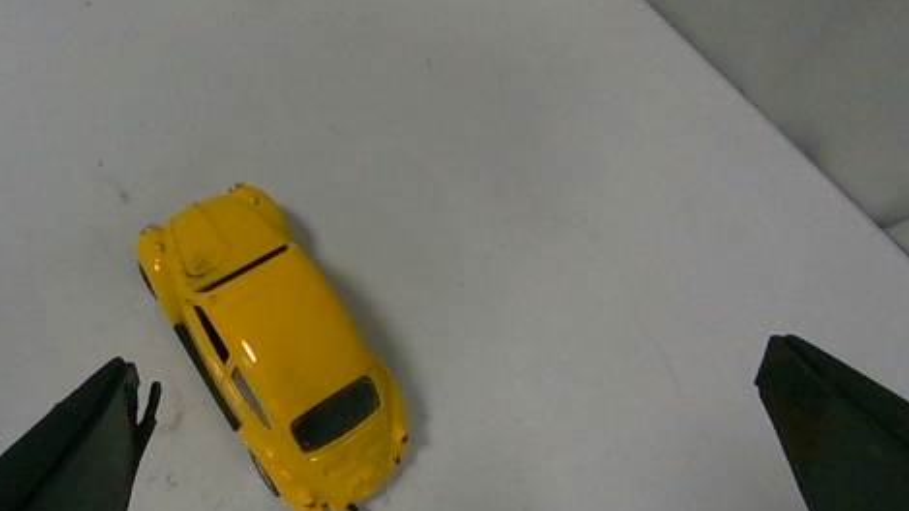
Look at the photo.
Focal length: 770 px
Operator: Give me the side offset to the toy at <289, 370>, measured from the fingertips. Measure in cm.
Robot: left by 2.6 cm
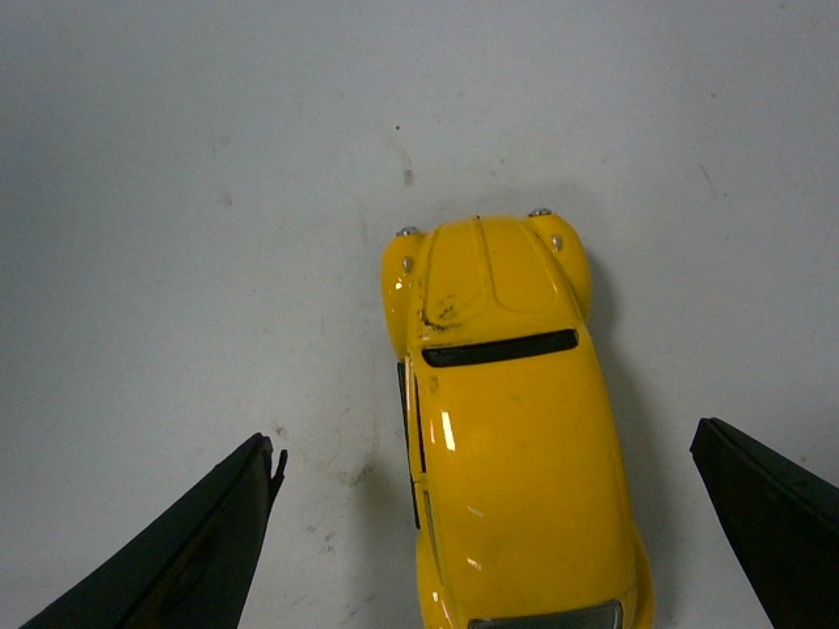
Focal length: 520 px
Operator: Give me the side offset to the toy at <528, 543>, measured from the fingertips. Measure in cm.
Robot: right by 1.0 cm
